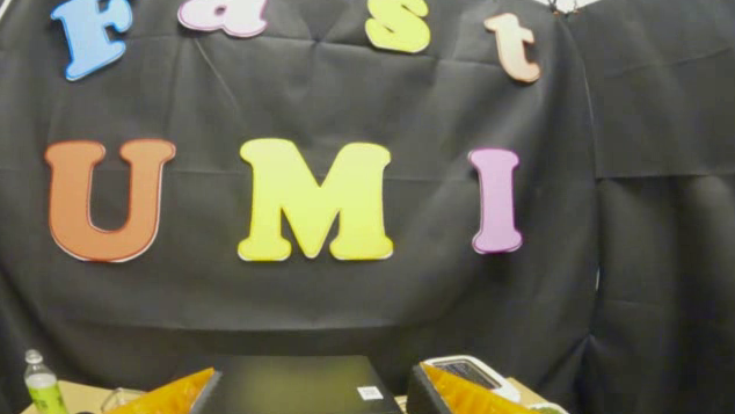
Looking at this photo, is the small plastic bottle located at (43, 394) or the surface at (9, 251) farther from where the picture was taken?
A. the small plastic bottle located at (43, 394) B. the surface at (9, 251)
B

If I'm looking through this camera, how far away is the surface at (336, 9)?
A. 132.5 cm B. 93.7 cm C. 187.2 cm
B

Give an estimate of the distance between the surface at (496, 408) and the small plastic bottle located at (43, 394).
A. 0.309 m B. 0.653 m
B

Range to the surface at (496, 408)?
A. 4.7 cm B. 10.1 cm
B

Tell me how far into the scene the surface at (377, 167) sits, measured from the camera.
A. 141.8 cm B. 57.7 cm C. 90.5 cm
C

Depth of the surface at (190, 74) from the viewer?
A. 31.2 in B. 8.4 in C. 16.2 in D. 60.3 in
A

